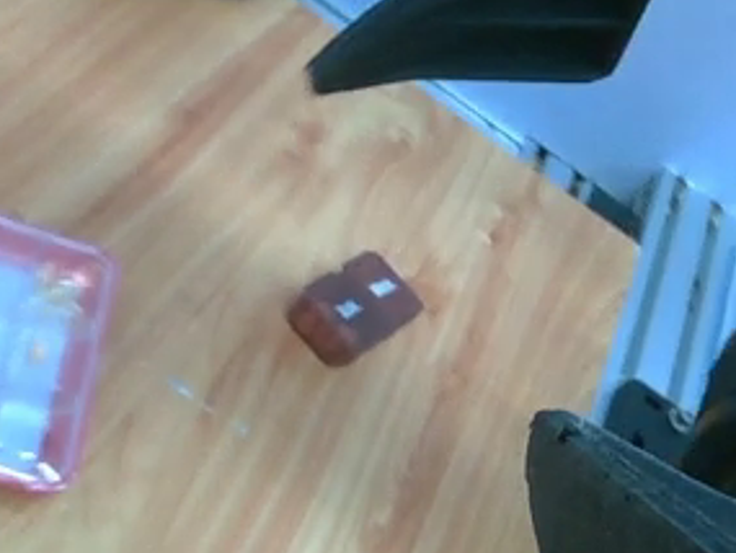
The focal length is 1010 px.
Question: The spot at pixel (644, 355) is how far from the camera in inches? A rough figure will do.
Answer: 23

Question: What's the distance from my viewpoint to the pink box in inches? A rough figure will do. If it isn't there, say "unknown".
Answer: 15

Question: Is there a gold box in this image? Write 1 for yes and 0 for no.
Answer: 0

